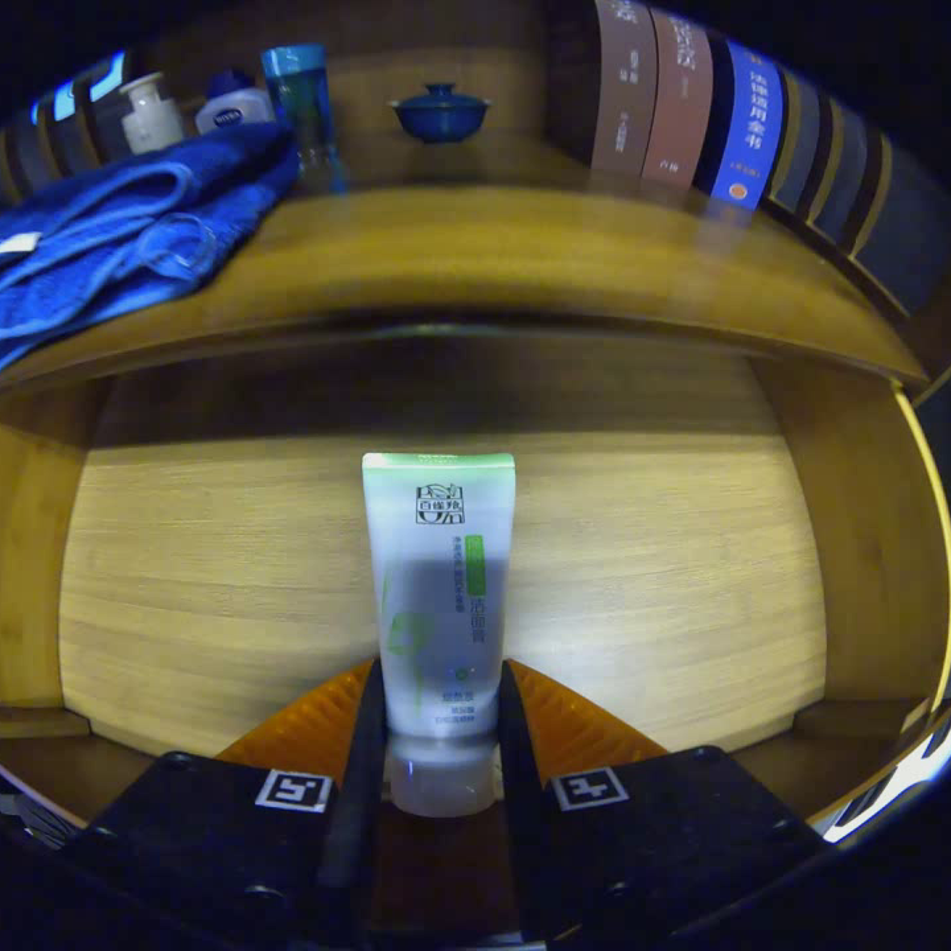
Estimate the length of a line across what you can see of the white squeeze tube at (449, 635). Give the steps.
Real size ≈ 3.4 cm
Edges: (378, 635), (505, 635)
Apparent size = 505 - 378 = 127 px
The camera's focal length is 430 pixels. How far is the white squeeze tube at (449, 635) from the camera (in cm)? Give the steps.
Depth = focal length * real size / apparent size = 430 * 3.4 / 127 = 11.5 cm
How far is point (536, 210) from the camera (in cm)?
13.6
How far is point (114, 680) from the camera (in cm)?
17.6
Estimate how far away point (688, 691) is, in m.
0.174
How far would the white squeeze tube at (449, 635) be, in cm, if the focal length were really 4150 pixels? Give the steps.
Depth = focal length * real size / apparent size = 4150 * 3.4 / 127 = 111.1 cm
